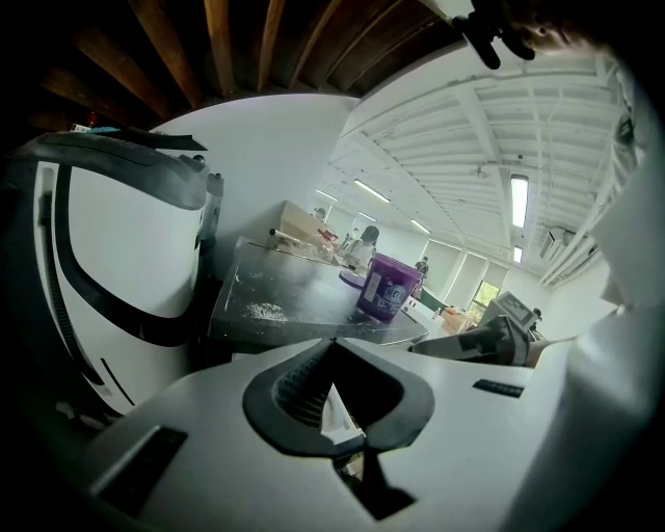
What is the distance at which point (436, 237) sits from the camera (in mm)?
4835

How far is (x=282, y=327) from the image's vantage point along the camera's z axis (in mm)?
245

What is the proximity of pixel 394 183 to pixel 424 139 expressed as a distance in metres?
1.720

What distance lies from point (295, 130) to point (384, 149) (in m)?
1.790

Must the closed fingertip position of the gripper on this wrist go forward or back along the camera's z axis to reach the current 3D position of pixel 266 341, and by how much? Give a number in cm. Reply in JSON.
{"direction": "forward", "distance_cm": 9.4}

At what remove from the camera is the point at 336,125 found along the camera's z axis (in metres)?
1.348

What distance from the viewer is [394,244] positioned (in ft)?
19.040

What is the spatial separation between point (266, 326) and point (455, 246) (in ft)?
19.584

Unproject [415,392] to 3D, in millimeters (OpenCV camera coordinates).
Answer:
(31, 47, 44)

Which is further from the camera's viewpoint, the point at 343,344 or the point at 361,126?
the point at 361,126

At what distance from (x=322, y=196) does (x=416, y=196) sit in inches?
121.36

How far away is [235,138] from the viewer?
1007 millimetres

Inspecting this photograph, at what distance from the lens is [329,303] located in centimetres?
40.2

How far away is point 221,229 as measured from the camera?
1.276m

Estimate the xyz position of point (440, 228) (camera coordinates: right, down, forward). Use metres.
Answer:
(3.584, -1.169, 4.514)

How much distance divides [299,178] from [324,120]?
2.228ft

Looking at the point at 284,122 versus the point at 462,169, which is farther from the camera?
the point at 462,169

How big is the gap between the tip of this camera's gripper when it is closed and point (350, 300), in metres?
0.372

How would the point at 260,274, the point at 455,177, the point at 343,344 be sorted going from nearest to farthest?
the point at 343,344 < the point at 260,274 < the point at 455,177

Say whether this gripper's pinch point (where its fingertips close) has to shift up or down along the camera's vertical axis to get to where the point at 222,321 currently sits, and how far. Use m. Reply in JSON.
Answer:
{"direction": "down", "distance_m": 0.032}

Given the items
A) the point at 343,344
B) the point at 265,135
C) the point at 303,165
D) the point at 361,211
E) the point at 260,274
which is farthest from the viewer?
the point at 361,211

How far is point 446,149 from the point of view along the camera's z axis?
1568 mm

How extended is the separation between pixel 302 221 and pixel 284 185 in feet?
1.320

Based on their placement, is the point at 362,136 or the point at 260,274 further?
the point at 362,136

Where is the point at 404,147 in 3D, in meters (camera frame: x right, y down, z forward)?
(1.137, -1.807, 1.974)

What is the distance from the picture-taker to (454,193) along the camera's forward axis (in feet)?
8.149

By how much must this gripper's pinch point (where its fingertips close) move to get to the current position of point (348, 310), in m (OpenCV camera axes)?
(0.038, 0.072, 0.299)
